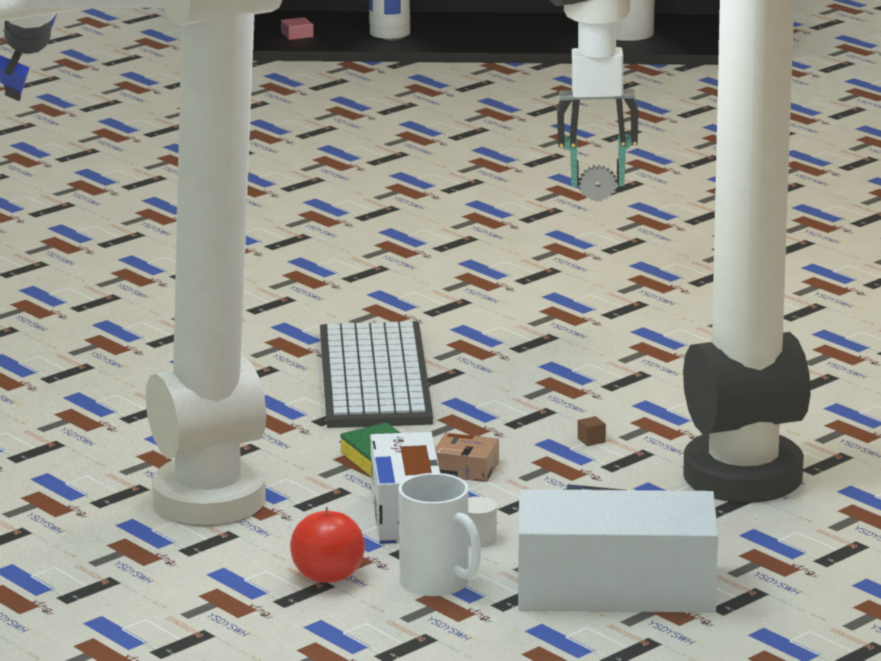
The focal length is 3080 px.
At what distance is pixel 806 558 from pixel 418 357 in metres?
0.694

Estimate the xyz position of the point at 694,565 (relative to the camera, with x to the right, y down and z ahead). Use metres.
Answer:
(0.271, 0.251, 3.290)

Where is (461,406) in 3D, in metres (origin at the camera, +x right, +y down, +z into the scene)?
(0.026, 0.094, 3.815)

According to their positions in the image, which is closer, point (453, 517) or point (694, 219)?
point (453, 517)

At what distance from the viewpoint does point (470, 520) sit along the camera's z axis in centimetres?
330.9

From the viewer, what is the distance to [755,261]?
3.474 meters

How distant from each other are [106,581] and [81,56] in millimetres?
1917

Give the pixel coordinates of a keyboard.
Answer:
(374, 374)

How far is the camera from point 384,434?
3.560 meters

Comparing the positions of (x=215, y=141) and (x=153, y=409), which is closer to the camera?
(x=215, y=141)

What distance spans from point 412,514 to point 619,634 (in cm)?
25.8

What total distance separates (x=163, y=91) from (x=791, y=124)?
100.9 centimetres

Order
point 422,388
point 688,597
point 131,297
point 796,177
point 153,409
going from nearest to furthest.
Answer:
1. point 688,597
2. point 153,409
3. point 422,388
4. point 131,297
5. point 796,177

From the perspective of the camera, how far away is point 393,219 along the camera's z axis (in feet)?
14.502

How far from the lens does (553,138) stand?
15.564 feet

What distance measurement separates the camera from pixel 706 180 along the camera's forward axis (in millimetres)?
4566

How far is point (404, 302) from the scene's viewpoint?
13.555ft

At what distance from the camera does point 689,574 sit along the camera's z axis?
129.69 inches
